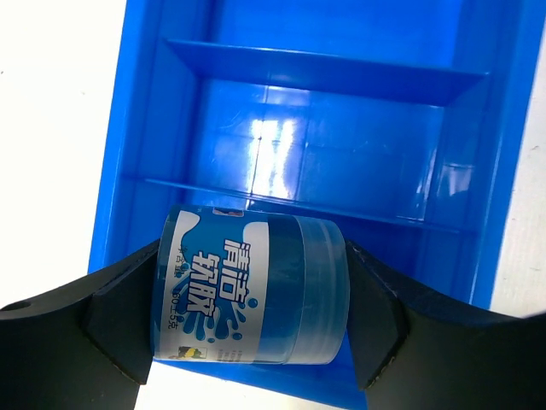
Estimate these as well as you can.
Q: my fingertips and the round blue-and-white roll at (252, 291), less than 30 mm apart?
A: No
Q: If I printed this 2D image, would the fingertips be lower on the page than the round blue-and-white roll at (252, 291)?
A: No
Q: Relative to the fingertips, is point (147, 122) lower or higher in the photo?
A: Higher
